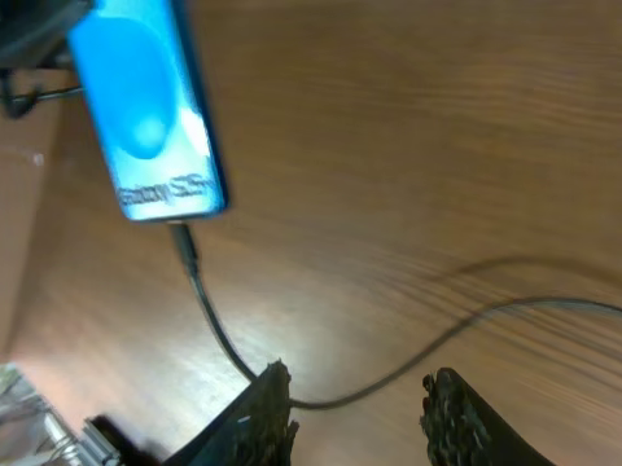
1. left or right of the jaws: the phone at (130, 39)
Confirmed: left.
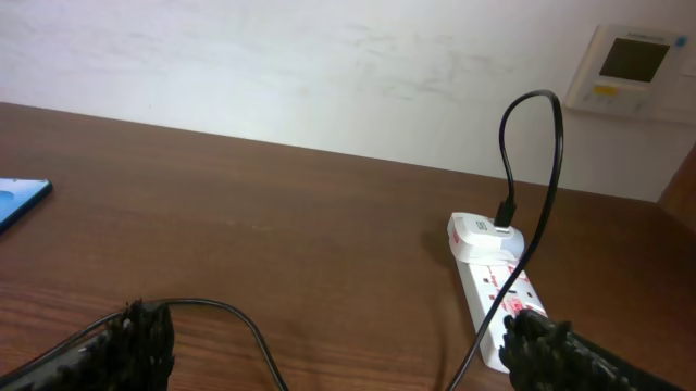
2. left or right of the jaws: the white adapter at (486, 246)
Confirmed: right.
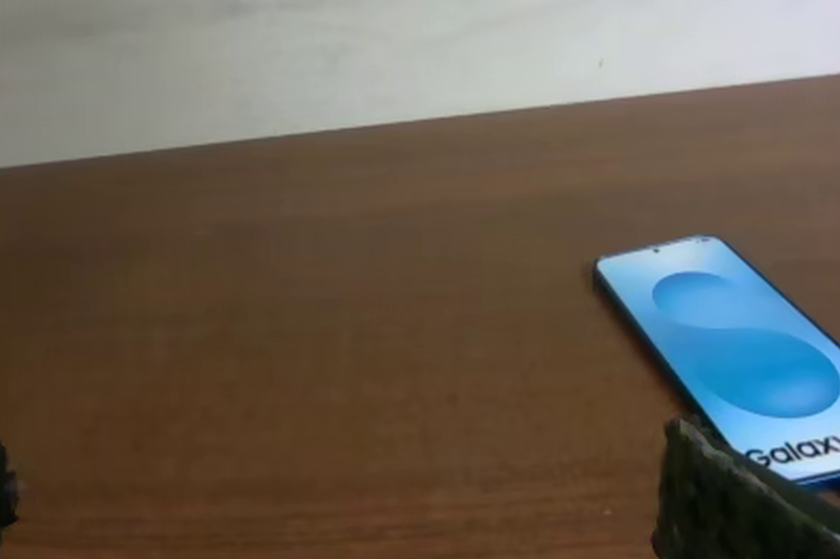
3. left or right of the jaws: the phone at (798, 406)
Confirmed: right.
